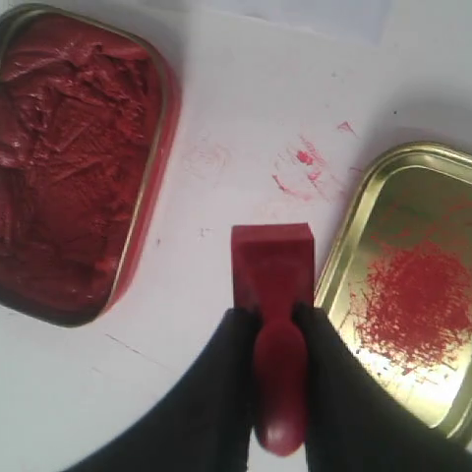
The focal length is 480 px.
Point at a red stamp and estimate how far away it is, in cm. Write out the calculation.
Position in the image: (271, 264)
Opposite edges: (272, 224), (272, 452)
Size in the image = 452 - 224 = 228 px
Physical size: about 5.4 cm
Distance = focal length * physical size / size in the image = 480 * 5.4 / 228 = 11.4 cm
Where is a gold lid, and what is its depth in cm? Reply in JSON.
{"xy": [441, 285], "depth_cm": 21.2}
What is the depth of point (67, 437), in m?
0.257
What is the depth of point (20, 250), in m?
0.234
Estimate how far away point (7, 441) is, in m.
0.264
